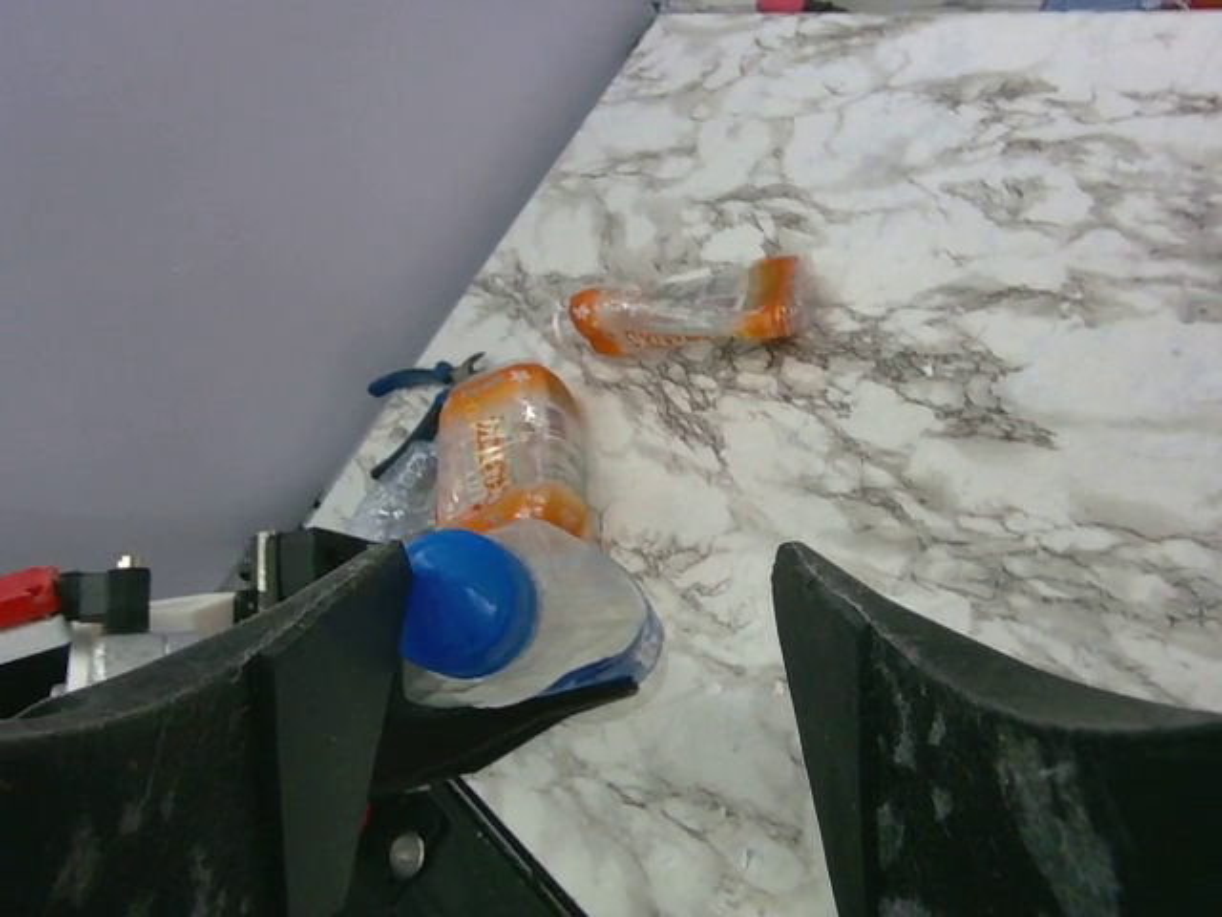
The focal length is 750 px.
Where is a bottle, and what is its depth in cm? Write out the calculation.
Pixel: (510, 430)
Opposite edges: (438, 451), (585, 451)
Span in the image = 585 - 438 = 147 px
Physical span ≈ 11.4 cm
Distance from the camera = focal length × physical span / span in the image = 750 × 11.4 / 147 = 58.2 cm
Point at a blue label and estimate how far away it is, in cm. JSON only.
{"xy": [634, 663], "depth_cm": 26.0}
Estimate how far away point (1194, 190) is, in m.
0.445
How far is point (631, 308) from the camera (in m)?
0.549
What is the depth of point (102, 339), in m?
0.591
